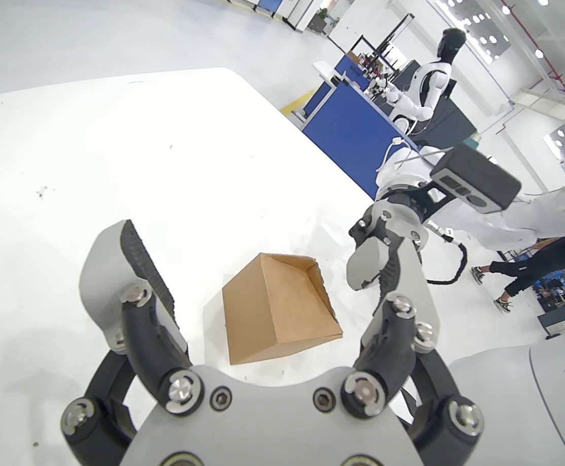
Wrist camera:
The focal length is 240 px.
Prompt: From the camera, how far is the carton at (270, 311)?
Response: About 7.8 inches.

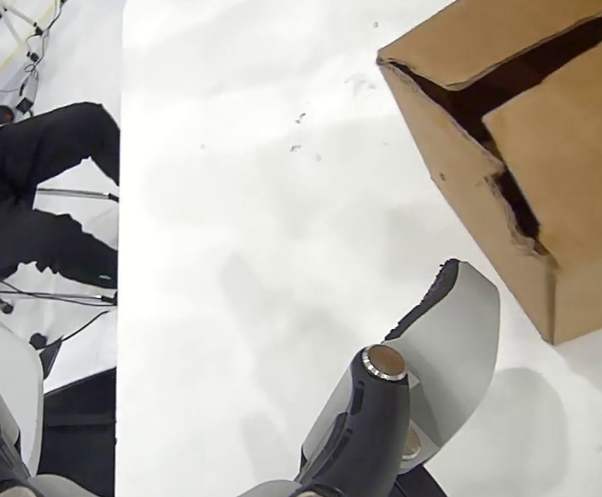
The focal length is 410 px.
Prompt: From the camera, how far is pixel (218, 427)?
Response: About 8.2 inches.

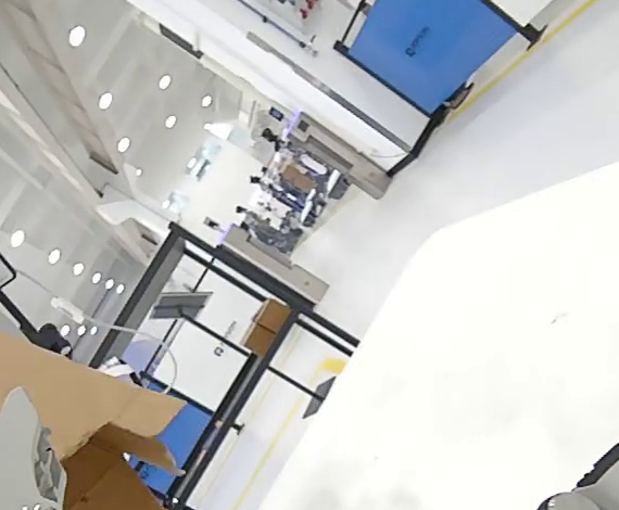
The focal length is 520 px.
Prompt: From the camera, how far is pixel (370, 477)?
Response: About 17.3 inches.

